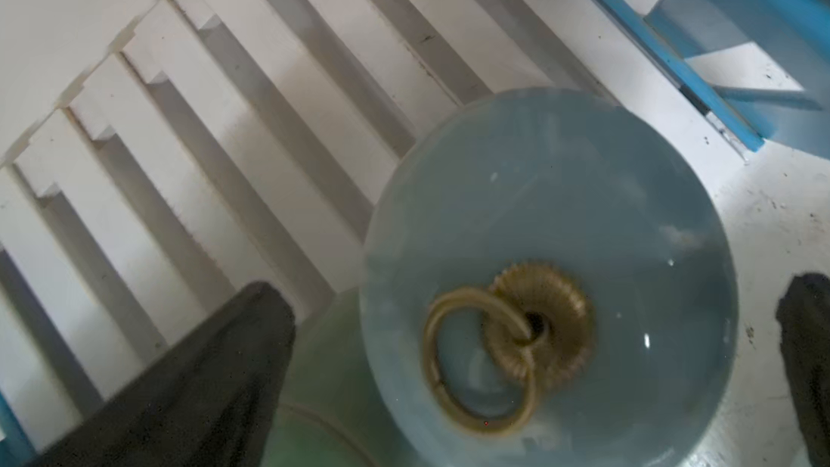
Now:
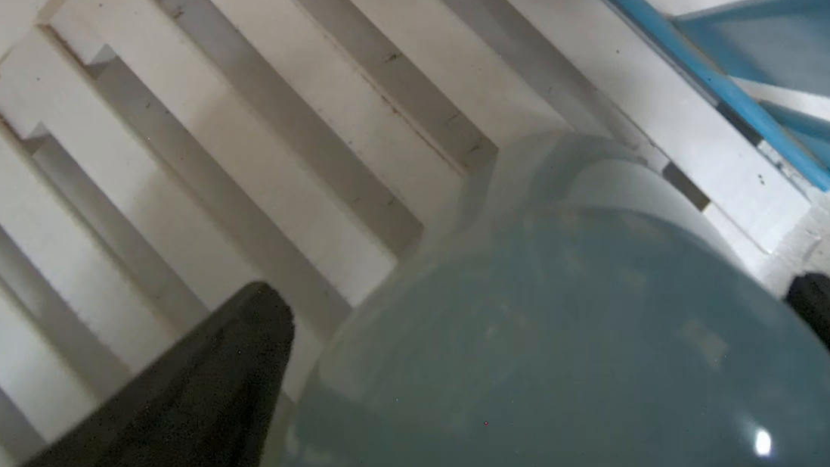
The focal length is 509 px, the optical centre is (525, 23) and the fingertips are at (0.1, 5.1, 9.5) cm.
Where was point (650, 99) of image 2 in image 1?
[622, 73]
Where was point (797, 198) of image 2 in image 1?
[735, 158]
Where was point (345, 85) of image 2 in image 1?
[392, 53]
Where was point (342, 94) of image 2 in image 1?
[390, 60]
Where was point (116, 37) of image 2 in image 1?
[223, 9]
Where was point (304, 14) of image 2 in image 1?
out of view
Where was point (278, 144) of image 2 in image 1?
[339, 96]
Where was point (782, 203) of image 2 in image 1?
[723, 161]
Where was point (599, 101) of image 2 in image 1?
[582, 74]
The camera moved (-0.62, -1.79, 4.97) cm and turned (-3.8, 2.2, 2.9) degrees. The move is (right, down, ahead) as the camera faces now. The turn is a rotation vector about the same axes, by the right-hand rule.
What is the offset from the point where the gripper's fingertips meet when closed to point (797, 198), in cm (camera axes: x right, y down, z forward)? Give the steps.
Same point in image 1: (735, 158)
Lens distortion: small
Corrected for the turn = (735, 158) rotated by (3.8, -2.2, -2.9) degrees = (715, 111)
Disparity in y = 111 - 198 = -87 px
Pixels from centre = 111 - 23 = 88 px
Depth = (focal length * move down - pixels from centre * move ahead) / disparity = (509 * (-1.79) - 88 * 4.97) / (-87) = (-911.11 - 437.36) / (-87) = -1348.47 / (-87) = 15.5 cm
Right of the camera ~ 8.3 cm
Down from the camera ~ 5.0 cm
From the fingertips = (right, down, depth) - fingertips = (8.3, 5.0, 15.5) - (0.1, 5.1, 9.5) = (8.2, -0.1, 6.0) cm
Between the fingers? no
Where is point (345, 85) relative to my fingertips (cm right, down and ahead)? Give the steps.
Same point in image 1: (392, 53)
Lens distortion: small
Corrected for the turn = (392, 53) rotated by (3.8, -2.2, -2.9) degrees = (372, 27)
Disparity in y = 27 - 85 = -58 px
Pixels from centre = 27 - 23 = 4 px
Depth = (focal length * move down - pixels from centre * move ahead) / disparity = (509 * (-1.79) - 4 * 4.97) / (-58) = (-911.11 - 19.88) / (-58) = -930.99 / (-58) = 16.1 cm
Right of the camera ~ -5.7 cm
Down from the camera ~ 1.8 cm
From the fingertips = (right, down, depth) - fingertips = (-5.7, 1.8, 16.1) - (0.1, 5.1, 9.5) = (-5.8, -3.3, 6.6) cm
Between the fingers? no
